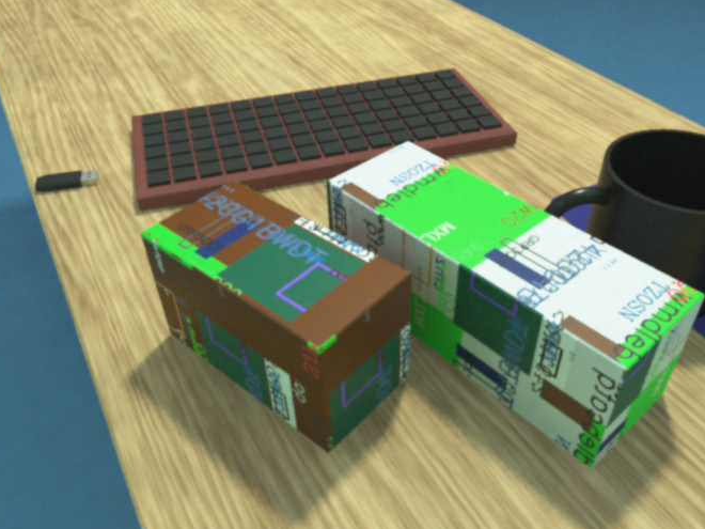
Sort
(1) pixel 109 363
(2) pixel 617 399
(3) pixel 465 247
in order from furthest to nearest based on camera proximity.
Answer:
(1) pixel 109 363 > (3) pixel 465 247 > (2) pixel 617 399

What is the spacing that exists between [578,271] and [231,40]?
54.4 cm

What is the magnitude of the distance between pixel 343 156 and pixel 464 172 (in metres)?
0.151

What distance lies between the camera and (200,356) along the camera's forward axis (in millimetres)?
379

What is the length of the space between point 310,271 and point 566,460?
0.154m

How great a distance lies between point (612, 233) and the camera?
14.90 inches

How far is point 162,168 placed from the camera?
503 mm

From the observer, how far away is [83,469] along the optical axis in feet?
3.676

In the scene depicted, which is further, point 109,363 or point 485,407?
point 109,363

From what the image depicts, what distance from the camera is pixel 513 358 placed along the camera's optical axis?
0.323 metres

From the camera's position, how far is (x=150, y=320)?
403mm

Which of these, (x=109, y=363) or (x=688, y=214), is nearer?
(x=688, y=214)

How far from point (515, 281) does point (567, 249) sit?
3.8 cm

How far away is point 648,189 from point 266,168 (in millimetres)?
270

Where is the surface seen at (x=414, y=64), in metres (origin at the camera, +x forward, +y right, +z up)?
(0.672, 0.063, 0.202)

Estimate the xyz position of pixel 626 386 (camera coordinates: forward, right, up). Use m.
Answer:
(0.283, 0.117, -0.052)

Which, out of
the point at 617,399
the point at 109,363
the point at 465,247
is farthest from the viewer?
the point at 109,363

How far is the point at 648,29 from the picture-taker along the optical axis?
98.49 inches

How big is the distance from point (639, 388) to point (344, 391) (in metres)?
0.136

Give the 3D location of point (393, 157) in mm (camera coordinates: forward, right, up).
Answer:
(399, 25, 64)

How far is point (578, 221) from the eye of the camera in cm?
46.4

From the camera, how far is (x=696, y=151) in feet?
1.330
